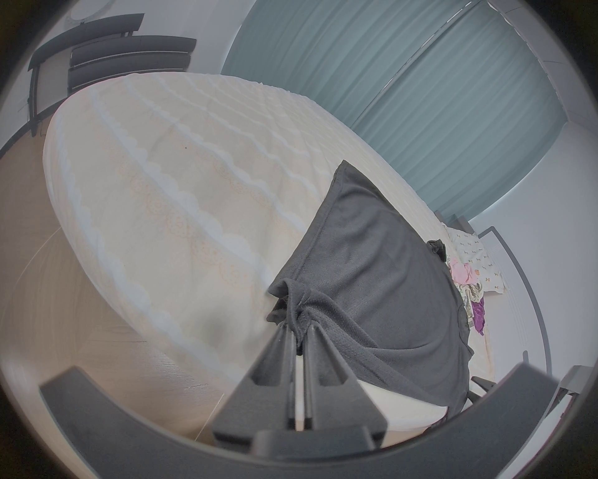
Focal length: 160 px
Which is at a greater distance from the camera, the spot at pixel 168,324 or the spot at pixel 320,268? The spot at pixel 320,268, it's more distant.
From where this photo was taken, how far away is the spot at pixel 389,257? 23.9 centimetres.
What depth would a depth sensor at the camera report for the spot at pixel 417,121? 102.7 centimetres from the camera.
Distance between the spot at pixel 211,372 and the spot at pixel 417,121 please 185.9 centimetres
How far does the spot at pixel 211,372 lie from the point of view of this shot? It's 7.8 centimetres away.
